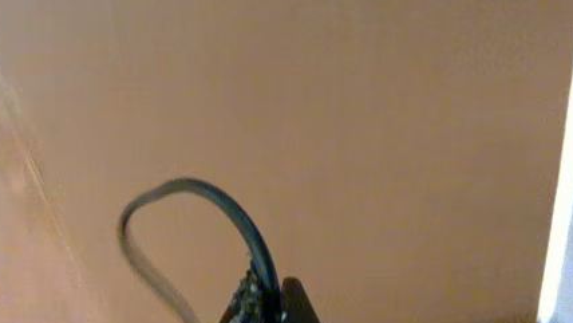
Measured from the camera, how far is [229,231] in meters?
0.377

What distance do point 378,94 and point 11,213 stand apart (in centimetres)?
30.2

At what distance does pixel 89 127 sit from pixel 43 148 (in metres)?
0.038

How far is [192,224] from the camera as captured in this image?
0.368 m

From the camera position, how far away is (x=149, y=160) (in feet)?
1.095

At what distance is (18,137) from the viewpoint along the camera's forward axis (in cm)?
30.9

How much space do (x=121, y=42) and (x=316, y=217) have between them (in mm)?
212

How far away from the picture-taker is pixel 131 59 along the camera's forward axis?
296 millimetres

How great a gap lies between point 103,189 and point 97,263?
7.6cm

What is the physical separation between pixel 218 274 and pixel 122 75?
0.196 metres

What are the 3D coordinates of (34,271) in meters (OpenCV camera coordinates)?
(-0.214, 0.093, 0.367)

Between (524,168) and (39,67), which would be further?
(524,168)

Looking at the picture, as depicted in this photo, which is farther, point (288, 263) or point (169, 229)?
point (288, 263)

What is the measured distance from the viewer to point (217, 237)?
0.378 metres

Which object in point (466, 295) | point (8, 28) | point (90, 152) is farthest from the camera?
point (466, 295)

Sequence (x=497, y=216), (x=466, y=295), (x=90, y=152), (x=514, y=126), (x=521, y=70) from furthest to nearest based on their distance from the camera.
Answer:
(x=466, y=295)
(x=497, y=216)
(x=514, y=126)
(x=521, y=70)
(x=90, y=152)

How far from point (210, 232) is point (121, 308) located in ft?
0.387

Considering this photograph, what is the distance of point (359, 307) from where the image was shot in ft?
1.458

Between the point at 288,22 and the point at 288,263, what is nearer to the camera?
the point at 288,22

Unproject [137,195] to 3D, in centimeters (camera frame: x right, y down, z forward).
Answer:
(-11.9, 2.6, 34.6)

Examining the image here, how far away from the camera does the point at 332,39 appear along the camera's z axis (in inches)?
12.24

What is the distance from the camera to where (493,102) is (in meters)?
0.356

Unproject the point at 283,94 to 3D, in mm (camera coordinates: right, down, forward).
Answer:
(-3, -50, 325)
